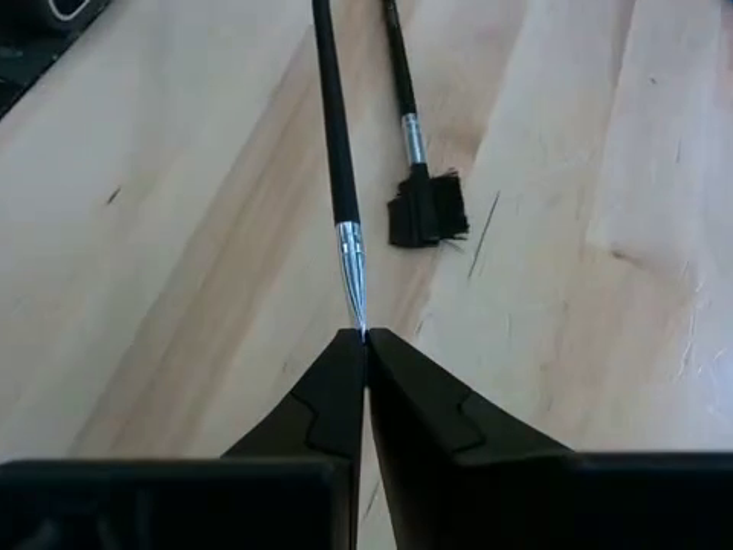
The surface at (277, 428) has a depth from the camera of 6.4 centimeters.
Measured from the camera, the closer of the surface at (489, 262) and the surface at (159, 243) is the surface at (159, 243).
Out of the surface at (399, 179) and the surface at (579, 45), closest to the camera is the surface at (399, 179).
In camera coordinates, the surface at (345, 35) has a depth of 18.7 centimeters.
Looking through the camera, the surface at (489, 370) is about 15.3 centimeters away.
Measured in 3D, the distance from the surface at (579, 45) to the surface at (277, 428) is 21.9 centimeters.
